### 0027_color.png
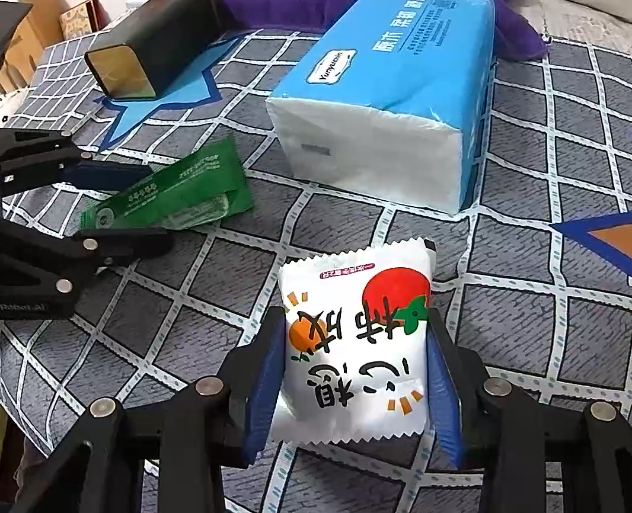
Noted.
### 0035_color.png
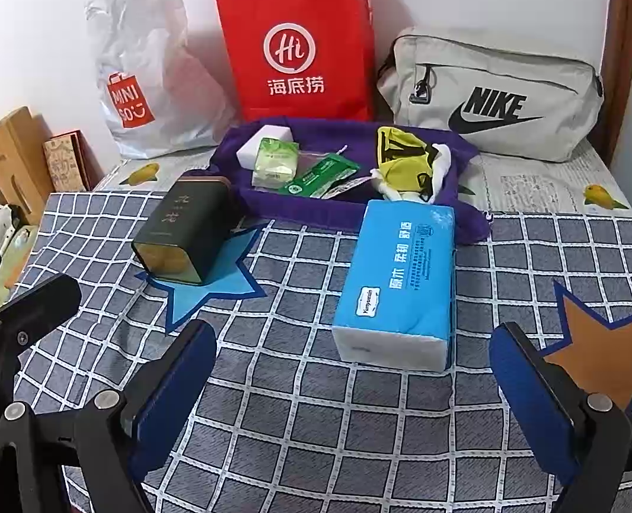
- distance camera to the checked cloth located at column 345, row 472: 23 cm
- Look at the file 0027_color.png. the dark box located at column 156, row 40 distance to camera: 25 cm
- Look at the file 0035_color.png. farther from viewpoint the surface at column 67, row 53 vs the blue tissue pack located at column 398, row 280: the surface at column 67, row 53
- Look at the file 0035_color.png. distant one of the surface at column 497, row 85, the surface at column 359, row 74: the surface at column 359, row 74
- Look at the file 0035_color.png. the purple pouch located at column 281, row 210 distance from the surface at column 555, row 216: 33 cm
